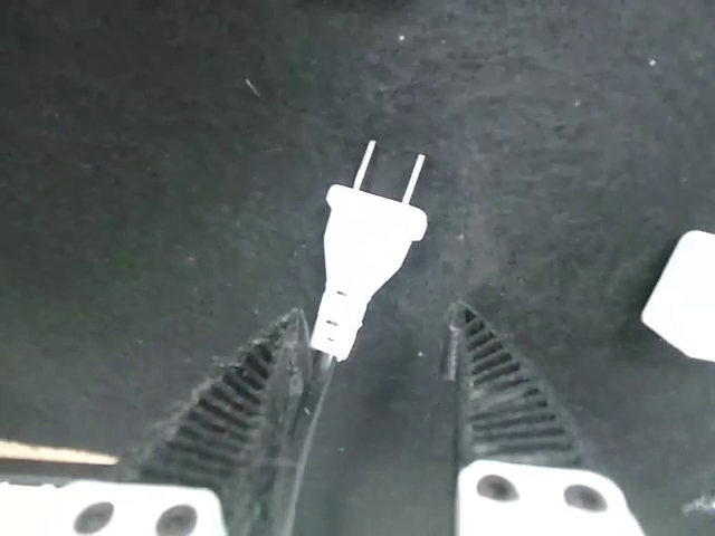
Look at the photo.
(1) Which sits in front relative to the camera, the surface at <189, 431> or the white block near <684, 297>?
Solution: The surface at <189, 431> is closer to the camera.
(2) distance from the white two-prong plug near <366, 251> to the white block near <684, 297>? Roughly is fine.
Solution: Best guess: 0.09 m.
(3) depth of the surface at <615, 184>
Roughly is fine.
Solution: Looks like 0.14 m.
(4) How far is the white two-prong plug near <366, 251> from where the picture was taken? Roughly is fine.
Solution: The depth is 0.13 m.
(5) Depth reading at the surface at <116, 123>? Roughly is fine.
Solution: It's about 0.12 m away.
(6) Report the depth value at the surface at <85, 204>. Roughly is fine.
Solution: The camera is 0.13 m from the surface at <85, 204>.
(7) What is the Euclidean distance between the surface at <46, 168> and the surface at <189, 431>? Roughly is fine.
Solution: Best guess: 0.08 m.
(8) please estimate depth for the surface at <151, 109>
Roughly is fine.
Solution: Roughly 0.12 m from the viewpoint.
